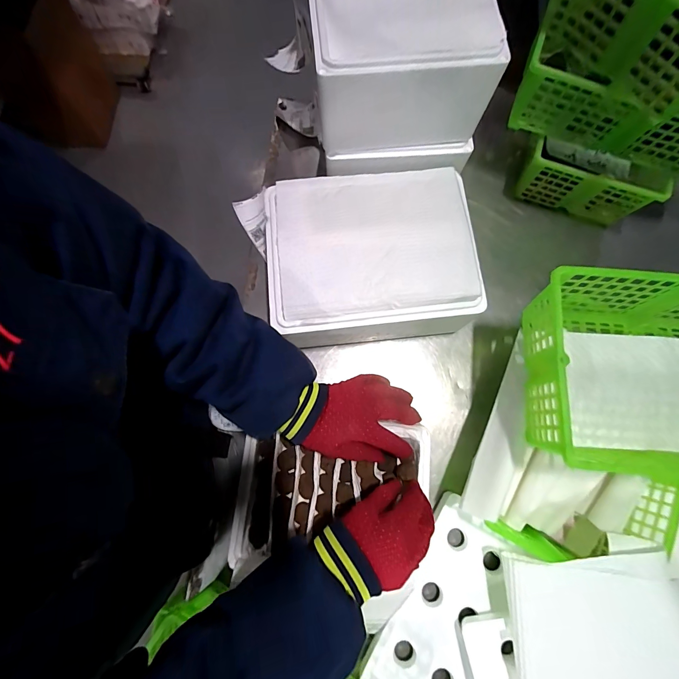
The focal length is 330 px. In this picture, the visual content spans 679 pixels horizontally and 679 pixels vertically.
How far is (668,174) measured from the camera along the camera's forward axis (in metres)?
0.501

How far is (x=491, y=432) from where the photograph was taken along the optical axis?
44.8 centimetres

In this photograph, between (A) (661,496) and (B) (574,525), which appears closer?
(A) (661,496)

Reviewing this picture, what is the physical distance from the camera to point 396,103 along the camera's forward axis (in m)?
0.436

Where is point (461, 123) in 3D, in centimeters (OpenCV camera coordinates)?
(17.2, -30.7, 46.7)

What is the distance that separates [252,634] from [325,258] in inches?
15.76

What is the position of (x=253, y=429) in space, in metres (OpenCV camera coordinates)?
(-0.095, 0.098, 0.364)

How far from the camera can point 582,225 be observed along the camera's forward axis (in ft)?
1.952

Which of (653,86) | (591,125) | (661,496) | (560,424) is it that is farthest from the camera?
(591,125)

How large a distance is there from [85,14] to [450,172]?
195.7 cm

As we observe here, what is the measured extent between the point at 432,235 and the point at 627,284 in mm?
234

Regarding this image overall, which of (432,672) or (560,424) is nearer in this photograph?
(560,424)

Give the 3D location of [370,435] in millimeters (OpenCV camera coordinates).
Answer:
(35, 108, 373)

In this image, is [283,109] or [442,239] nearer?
[442,239]

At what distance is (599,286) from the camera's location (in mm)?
388

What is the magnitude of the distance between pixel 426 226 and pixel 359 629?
1.491 ft

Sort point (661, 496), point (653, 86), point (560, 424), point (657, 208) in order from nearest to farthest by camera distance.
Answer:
point (560, 424) < point (653, 86) < point (661, 496) < point (657, 208)

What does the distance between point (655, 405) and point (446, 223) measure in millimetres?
359

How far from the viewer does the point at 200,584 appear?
0.478 metres

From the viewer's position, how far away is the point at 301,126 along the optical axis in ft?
2.143

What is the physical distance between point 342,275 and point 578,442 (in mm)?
371

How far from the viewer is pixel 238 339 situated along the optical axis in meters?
0.331

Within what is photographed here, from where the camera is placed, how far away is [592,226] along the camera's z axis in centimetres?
59.2
